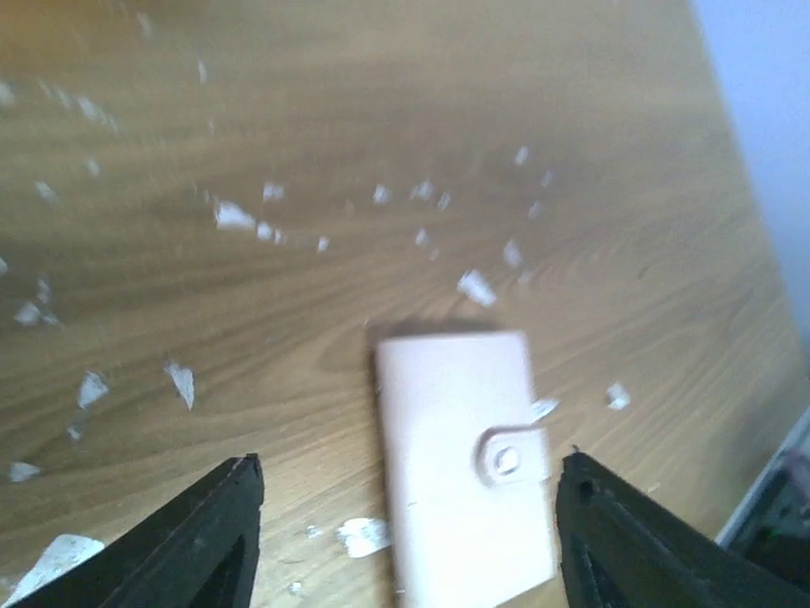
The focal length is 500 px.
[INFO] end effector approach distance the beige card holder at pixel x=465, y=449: 8 cm
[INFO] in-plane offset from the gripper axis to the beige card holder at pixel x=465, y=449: right by 2 cm; down by 6 cm
